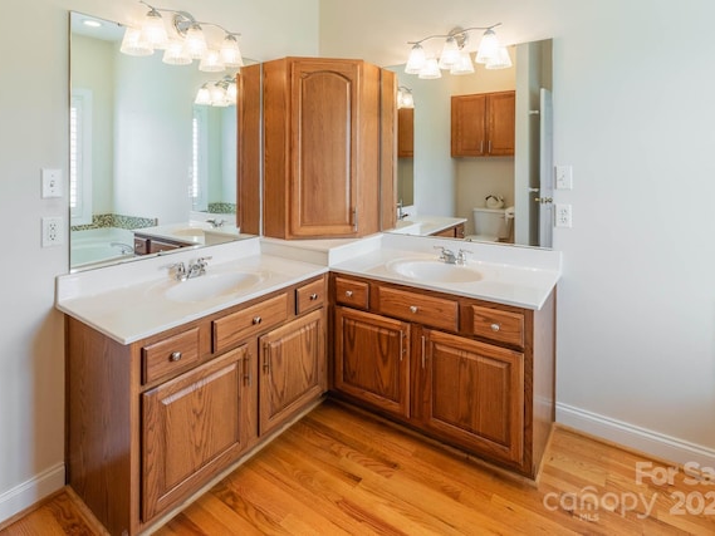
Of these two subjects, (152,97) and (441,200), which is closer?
(152,97)

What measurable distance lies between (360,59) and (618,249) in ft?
5.92

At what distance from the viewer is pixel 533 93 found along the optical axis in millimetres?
2188

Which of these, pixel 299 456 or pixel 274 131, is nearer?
pixel 299 456

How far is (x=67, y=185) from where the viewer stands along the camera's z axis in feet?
5.79

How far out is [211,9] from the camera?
2262mm

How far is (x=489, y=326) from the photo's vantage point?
187cm

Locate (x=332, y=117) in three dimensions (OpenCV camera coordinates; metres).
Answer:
(-0.14, -0.87, 2.52)

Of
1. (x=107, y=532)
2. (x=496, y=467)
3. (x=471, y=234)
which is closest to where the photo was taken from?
(x=107, y=532)

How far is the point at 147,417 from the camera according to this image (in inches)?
59.5

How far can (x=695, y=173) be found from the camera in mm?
1835

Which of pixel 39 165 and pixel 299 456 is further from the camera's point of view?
pixel 299 456

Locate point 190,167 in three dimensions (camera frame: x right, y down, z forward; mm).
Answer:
(-891, -536, 2342)

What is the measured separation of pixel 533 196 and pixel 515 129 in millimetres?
359

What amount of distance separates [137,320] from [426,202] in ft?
5.67

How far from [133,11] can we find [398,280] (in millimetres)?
1680

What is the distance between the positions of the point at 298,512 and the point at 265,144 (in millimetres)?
1945

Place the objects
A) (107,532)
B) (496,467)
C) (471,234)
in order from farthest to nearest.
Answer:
(471,234)
(496,467)
(107,532)

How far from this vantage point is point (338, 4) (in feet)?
9.44

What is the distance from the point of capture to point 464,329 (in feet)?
6.41

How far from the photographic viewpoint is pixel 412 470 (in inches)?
78.8

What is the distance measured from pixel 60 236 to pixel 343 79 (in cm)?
164

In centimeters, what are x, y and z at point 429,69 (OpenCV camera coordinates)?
(41, -113, 249)
